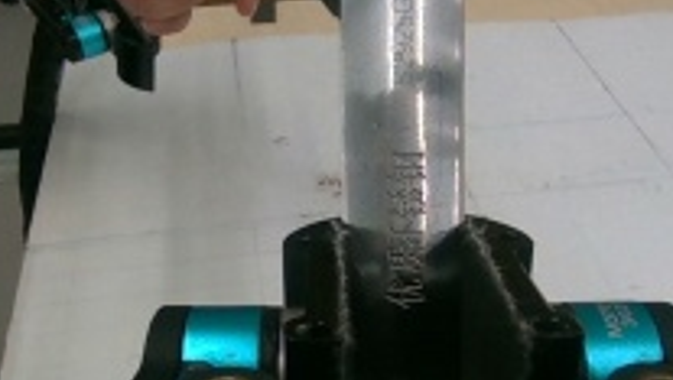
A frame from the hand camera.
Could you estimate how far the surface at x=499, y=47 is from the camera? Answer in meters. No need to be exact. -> 0.54 meters
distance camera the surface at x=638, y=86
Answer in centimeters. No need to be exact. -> 50 centimeters
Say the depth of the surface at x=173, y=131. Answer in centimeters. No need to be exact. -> 46 centimeters
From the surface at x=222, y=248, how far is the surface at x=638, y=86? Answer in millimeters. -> 316 millimeters
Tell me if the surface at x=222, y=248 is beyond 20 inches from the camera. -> no
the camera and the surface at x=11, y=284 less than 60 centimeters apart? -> no
